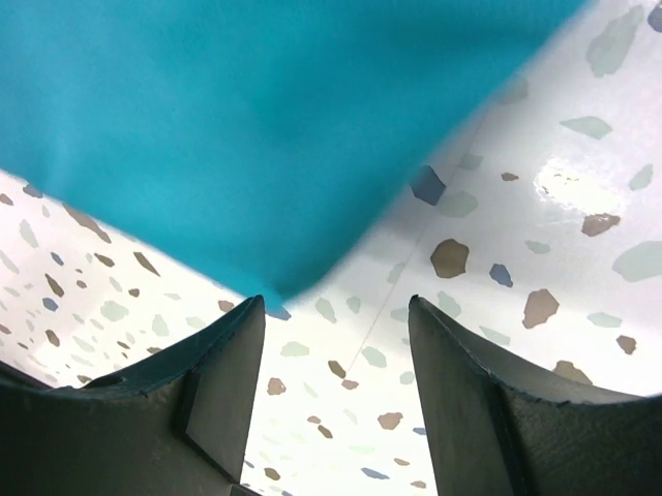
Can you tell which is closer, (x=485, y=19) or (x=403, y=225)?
(x=485, y=19)

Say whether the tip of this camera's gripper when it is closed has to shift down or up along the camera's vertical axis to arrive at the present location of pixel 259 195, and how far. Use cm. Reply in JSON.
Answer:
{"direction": "up", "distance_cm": 4.1}

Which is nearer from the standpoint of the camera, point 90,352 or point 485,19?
point 485,19

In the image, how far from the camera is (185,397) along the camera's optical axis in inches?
2.84

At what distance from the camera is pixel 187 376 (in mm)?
75

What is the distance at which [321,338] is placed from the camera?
0.213m

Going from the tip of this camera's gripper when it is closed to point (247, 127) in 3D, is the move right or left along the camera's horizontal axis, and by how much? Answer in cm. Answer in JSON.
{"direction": "left", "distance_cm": 3.1}

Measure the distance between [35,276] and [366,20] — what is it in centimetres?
27.6

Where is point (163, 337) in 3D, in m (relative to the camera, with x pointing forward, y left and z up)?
(0.262, 0.113, -0.054)

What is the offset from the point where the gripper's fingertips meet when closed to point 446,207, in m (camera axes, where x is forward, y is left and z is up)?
(0.000, -0.041, 0.035)

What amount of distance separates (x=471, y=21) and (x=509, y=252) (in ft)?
0.263

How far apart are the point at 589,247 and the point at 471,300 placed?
4.8cm

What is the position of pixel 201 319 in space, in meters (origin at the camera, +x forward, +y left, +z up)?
(0.238, 0.081, -0.038)

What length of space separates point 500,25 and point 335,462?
27.4 cm

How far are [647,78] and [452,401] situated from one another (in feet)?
0.333

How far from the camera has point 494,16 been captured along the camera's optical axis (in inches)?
4.30

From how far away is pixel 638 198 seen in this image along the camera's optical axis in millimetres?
127

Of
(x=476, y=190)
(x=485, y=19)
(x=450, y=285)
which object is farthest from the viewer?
(x=450, y=285)

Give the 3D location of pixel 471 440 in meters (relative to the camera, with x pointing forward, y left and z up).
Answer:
(0.079, -0.026, -0.036)

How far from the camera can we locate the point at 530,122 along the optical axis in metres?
0.125

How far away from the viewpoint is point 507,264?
15.4cm

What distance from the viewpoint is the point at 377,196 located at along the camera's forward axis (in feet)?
0.499

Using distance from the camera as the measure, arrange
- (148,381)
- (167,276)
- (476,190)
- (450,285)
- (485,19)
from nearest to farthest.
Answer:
(148,381), (485,19), (476,190), (450,285), (167,276)

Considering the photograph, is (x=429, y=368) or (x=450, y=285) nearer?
(x=429, y=368)

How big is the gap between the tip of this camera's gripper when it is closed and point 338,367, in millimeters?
85

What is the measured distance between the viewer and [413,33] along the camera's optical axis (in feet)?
0.378

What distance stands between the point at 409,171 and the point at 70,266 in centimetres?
22.2
